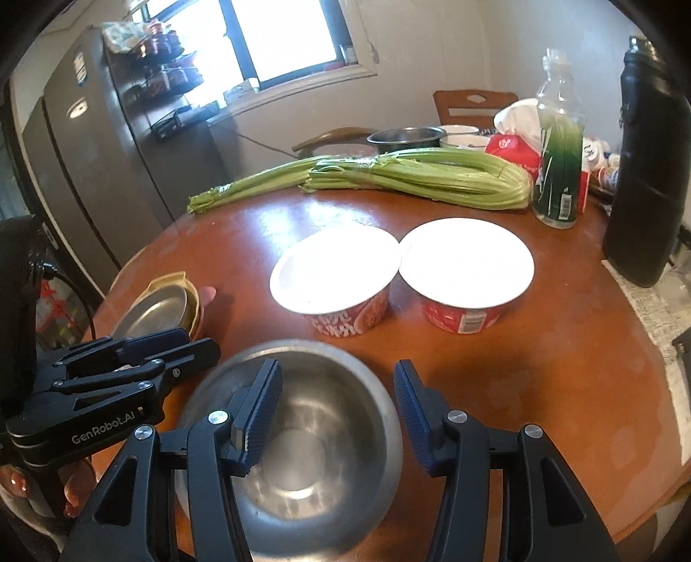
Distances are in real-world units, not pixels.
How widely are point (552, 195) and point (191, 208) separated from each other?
765 millimetres

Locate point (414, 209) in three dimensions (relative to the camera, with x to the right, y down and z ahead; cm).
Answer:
(10.4, -12.3, 35.5)

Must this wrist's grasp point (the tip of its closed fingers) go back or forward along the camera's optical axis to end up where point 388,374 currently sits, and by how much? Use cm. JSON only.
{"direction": "forward", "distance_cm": 6.2}

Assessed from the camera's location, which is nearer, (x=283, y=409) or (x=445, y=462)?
(x=445, y=462)

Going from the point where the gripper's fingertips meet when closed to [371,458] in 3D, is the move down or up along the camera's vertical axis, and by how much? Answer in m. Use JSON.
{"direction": "down", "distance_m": 0.060}

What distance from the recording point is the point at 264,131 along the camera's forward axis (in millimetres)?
1194

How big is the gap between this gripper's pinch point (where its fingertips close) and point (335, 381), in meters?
0.04

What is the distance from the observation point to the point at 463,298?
0.16 m

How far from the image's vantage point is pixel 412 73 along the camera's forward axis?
936 mm

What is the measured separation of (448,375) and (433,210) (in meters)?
0.25

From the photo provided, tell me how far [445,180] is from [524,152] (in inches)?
5.76

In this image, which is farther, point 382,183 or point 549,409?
point 382,183

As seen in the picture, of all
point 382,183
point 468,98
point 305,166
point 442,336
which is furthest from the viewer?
point 468,98

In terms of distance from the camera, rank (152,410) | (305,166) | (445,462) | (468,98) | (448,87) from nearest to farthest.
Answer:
1. (445,462)
2. (152,410)
3. (305,166)
4. (468,98)
5. (448,87)

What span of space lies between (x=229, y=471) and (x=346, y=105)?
144.1 cm

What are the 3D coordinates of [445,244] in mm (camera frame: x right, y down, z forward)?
(94, -46, 224)

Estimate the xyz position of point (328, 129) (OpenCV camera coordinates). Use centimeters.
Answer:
(-6.4, -85.8, 118.8)

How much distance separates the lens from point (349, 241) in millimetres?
240

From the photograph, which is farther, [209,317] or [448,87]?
[448,87]

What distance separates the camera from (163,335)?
163 mm

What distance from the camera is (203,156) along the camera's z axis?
43.37 inches

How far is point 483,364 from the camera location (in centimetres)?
17.4

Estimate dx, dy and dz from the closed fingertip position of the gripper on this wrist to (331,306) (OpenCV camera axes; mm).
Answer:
(-7, -29, 49)

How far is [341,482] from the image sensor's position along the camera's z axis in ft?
0.45

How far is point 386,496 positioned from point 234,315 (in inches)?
9.57

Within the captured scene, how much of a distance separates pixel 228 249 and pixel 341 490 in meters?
0.38

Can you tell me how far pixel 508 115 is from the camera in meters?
0.28
